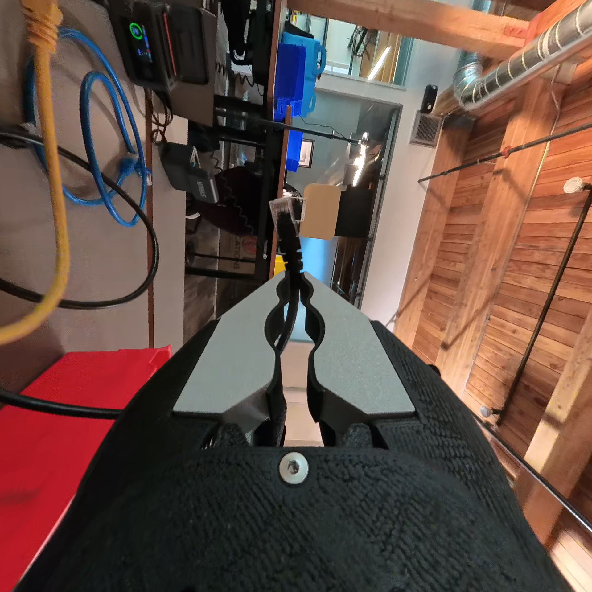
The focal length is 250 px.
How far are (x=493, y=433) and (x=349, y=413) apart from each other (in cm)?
286.8

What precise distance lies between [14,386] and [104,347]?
0.115 metres

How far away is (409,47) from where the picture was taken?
332.1cm

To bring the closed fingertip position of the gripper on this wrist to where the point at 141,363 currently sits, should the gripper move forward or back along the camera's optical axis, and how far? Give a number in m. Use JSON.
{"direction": "forward", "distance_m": 0.097}

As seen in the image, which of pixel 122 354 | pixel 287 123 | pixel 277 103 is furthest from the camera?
pixel 277 103

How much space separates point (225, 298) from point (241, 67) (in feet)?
10.447

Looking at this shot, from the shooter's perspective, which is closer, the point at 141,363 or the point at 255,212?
the point at 141,363

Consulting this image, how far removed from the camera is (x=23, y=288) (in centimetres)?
21.1

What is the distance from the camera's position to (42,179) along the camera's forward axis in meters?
0.216

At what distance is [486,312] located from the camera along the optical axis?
2908 millimetres

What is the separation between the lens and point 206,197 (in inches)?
18.49

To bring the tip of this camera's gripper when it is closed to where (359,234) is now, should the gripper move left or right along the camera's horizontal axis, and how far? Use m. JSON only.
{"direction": "right", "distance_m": 0.399}

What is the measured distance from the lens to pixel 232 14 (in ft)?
5.824

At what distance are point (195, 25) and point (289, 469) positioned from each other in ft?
1.573

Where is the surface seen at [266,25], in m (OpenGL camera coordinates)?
(-0.166, 1.529, -1.403)

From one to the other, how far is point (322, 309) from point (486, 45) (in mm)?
3554

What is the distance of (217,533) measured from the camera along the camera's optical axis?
4.2 cm

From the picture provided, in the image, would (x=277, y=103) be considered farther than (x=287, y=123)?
Yes

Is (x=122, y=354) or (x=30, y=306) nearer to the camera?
(x=30, y=306)

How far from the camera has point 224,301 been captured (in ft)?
13.651

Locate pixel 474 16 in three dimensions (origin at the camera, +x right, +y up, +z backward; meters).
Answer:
(1.539, 2.410, -2.139)

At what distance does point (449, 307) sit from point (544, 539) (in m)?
2.405

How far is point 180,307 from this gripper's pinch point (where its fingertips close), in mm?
523

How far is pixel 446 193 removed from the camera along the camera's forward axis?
12.210 feet

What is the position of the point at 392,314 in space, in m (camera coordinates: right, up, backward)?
(1.671, -0.316, -4.281)

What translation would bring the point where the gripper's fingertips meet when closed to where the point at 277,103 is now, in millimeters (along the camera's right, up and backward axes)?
(-122, 1229, -1452)

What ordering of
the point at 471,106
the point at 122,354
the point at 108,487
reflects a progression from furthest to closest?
the point at 471,106 → the point at 122,354 → the point at 108,487
